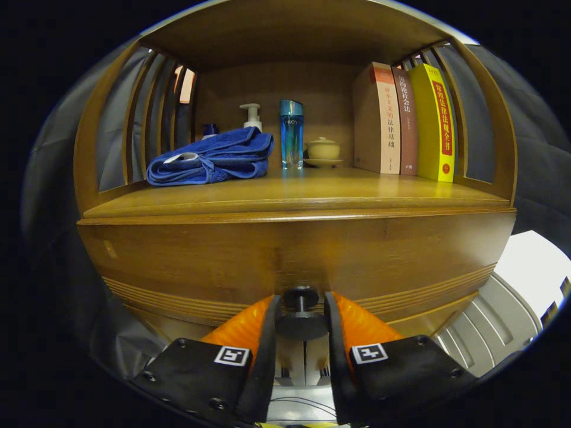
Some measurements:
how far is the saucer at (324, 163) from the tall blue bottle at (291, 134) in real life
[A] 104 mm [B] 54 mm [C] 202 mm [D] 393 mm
[A]
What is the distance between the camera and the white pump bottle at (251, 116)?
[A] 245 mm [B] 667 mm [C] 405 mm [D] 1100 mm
[C]
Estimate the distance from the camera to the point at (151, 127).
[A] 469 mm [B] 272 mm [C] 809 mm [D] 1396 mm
[B]
